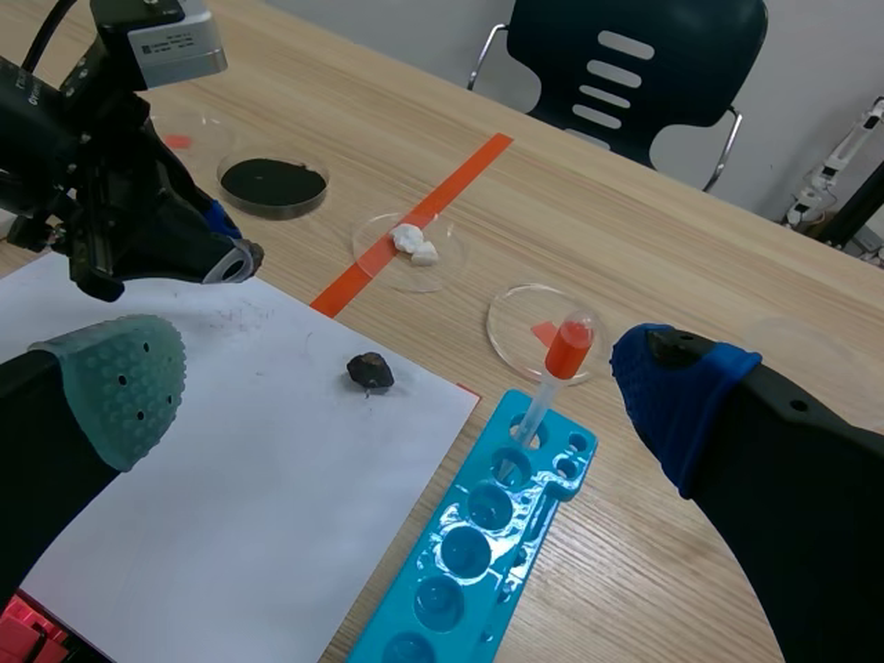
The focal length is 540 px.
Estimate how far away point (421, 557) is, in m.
0.215
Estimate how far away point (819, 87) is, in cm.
144.2
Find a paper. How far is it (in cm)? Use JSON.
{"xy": [235, 549], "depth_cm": 26.4}
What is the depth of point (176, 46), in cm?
23.0
